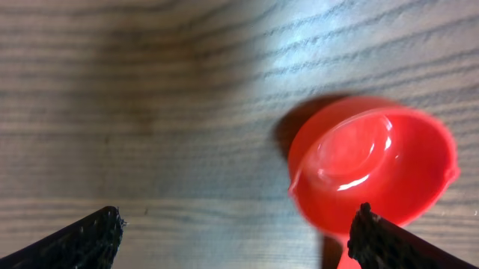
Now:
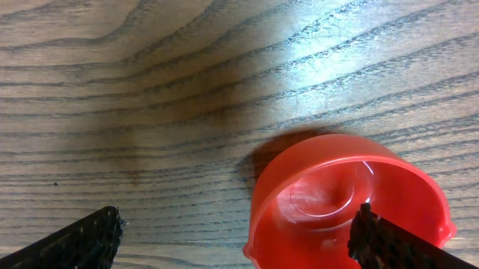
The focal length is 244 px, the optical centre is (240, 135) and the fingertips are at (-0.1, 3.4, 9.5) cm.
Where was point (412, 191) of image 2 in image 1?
[425, 140]
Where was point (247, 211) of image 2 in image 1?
[280, 167]
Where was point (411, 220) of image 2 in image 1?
[422, 167]
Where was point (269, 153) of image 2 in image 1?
[300, 116]
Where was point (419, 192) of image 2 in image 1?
[431, 140]
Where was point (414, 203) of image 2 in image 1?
[425, 152]
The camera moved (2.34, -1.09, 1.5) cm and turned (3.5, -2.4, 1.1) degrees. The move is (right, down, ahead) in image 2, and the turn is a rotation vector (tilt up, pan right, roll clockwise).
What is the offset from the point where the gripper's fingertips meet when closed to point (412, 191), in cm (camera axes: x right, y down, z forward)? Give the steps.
Same point in image 1: (425, 140)
Lens distortion: small
With the camera's turn undone = (425, 140) rotated by (-3.5, 2.4, -1.1) degrees = (442, 152)
Parallax in y = 152 - 191 = -39 px
Pixels from centre = 152 - 135 = 17 px
Depth = (focal length * move down - pixels from centre * move ahead) / parallax = (244 * (-1.09) - 17 * 1.5) / (-39) = (-265.96 - 25.5) / (-39) = -291.46 / (-39) = 7.5 cm
Right of the camera = (x - centre x) * depth / focal length = (412 - 240) * 7.5 / 244 = 5.3 cm
Down from the camera = (y - centre y) * depth / focal length = (191 - 135) * 7.5 / 244 = 1.7 cm
Offset = (right, down, depth) - fingertips = (5.3, 1.7, 7.5) - (-0.1, 3.4, 9.5) = (5.4, -1.7, -2.0) cm
Between the fingers? no
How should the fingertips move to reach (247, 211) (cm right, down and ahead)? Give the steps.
Same point in image 1: (280, 167)
Lens distortion: small
With the camera's turn undone = (280, 167) rotated by (-3.5, 2.4, -1.1) degrees = (292, 182)
Parallax in x = 292 - 247 = 45 px
Pixels from centre = 292 - 240 = 52 px
Depth = (focal length * move right - pixels from centre * move ahead) / parallax = (244 * 2.34 - 52 * 1.5) / 45 = (570.96 - 78) / 45 = 492.96 / 45 = 11.0 cm
Right of the camera = (x - centre x) * depth / focal length = (247 - 240) * 11.0 / 244 = 0.3 cm
Down from the camera = (y - centre y) * depth / focal length = (211 - 135) * 11.0 / 244 = 3.4 cm
Offset = (right, down, depth) - fingertips = (0.3, 3.4, 11.0) - (-0.1, 3.4, 9.5) = (0.4, 0.0, 1.5) cm
Between the fingers? maybe
